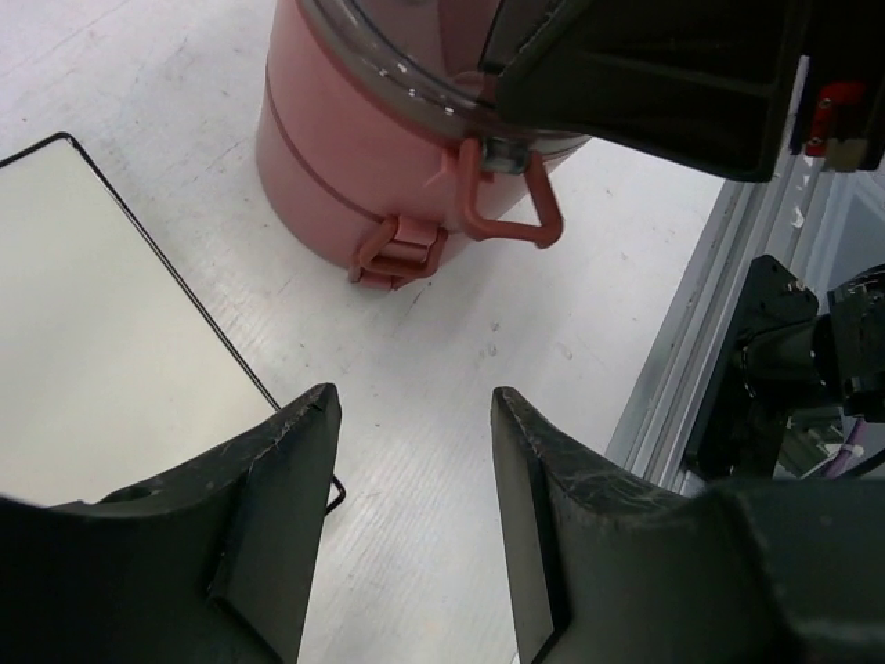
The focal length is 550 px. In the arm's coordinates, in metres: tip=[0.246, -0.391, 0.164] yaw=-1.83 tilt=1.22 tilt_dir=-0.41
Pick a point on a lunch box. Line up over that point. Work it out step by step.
Lunch box: at (346, 151)
Going straight down, the gripper lands at: (311, 448)
Gap right in the picture ≈ -0.014 m, after correcting for the viewing angle (in raw pixels, the point is right of the landing spot)
Gap up in the picture ≈ 0.103 m
Picture right, in the arm's axes = (cos(yaw), sin(yaw)) = (cos(-1.83), sin(-1.83)) = (-0.256, -0.967)
Picture up, in the arm's axes = (-sin(yaw), cos(yaw)) = (0.967, -0.256)
Move = gap right × picture right + gap up × picture up = -0.014 × (-0.256, -0.967) + 0.103 × (0.967, -0.256) = (0.103, -0.013) m
Goal = tip + move = (0.246, -0.391) + (0.103, -0.013) = (0.349, -0.404) m
Distance to move = √(0.103² + (-0.013)²) = 0.104 m
Lined up before moving (within 0.02 m)? 0.104 ≥ 0.02, so no
